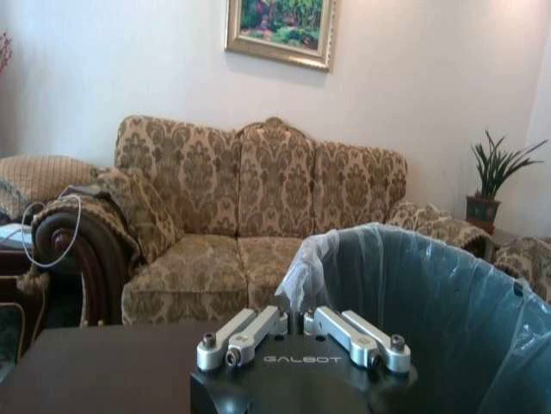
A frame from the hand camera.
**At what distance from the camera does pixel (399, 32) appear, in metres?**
The depth is 2.362 metres.

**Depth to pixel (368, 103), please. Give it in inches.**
The depth is 94.0 inches.

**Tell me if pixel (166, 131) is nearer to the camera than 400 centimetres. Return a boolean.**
true

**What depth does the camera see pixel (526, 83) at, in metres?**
2.742 metres, roughly.

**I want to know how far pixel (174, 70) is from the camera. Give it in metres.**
Approximately 1.991 metres.

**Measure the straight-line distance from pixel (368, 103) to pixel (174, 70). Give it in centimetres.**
roughly 156.4 centimetres

